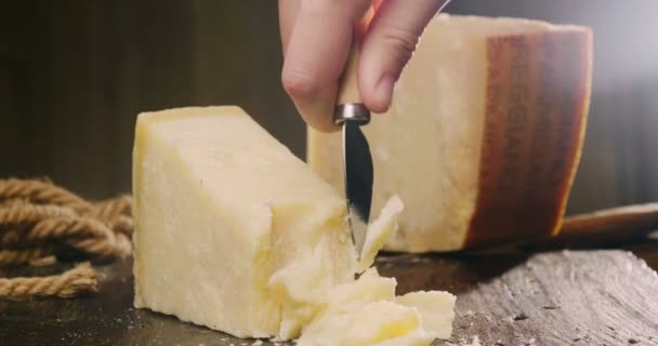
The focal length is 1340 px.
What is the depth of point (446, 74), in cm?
87.5
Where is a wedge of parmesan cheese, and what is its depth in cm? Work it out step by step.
Pixel: (478, 133)
Edge pixels: (387, 243), (587, 29)
Size in the image = sqrt((587 - 387)^2 + (243 - 29)^2) = 293 px
Physical size ≈ 19.3 cm
Depth = focal length * physical size / size in the image = 1340 * 19.3 / 293 = 88.3 cm
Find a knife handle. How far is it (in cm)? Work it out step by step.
Pixel: (351, 91)
Edge pixels: (350, 120), (356, 30)
Size in the image = sqrt((356 - 350)^2 + (120 - 30)^2) = 90 px
Physical size ≈ 4.4 cm
Depth = focal length * physical size / size in the image = 1340 * 4.4 / 90 = 65.5 cm
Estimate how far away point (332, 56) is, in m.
0.641
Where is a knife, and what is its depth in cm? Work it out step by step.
Pixel: (355, 150)
Edge pixels: (355, 36), (359, 256)
Size in the image = sqrt((359 - 355)^2 + (256 - 36)^2) = 220 px
Physical size ≈ 11.0 cm
Depth = focal length * physical size / size in the image = 1340 * 11.0 / 220 = 67.0 cm
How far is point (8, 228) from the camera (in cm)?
83.0
